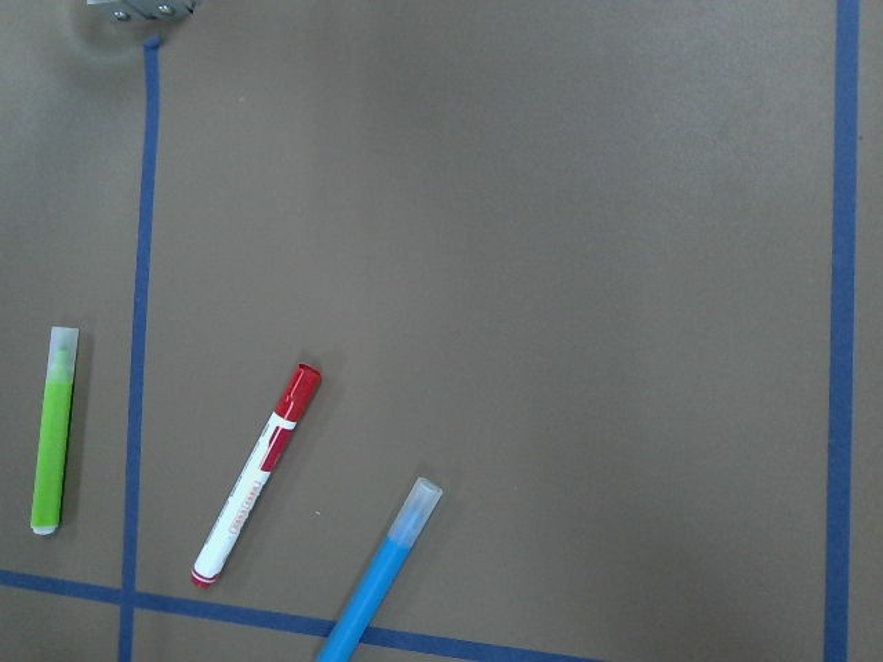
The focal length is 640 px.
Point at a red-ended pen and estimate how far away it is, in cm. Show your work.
Pixel: (295, 399)
Opposite edges: (197, 585), (311, 368)
Apparent span = √((311 − 197)² + (585 − 368)²) = 245 px
True span ≈ 14.4 cm
Distance from the camera = focal length × true span ÷ apparent span = 640 × 14.4 ÷ 245 = 37.6 cm
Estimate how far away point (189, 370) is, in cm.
39.5
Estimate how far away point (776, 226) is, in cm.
31.7
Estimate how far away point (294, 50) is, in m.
0.389
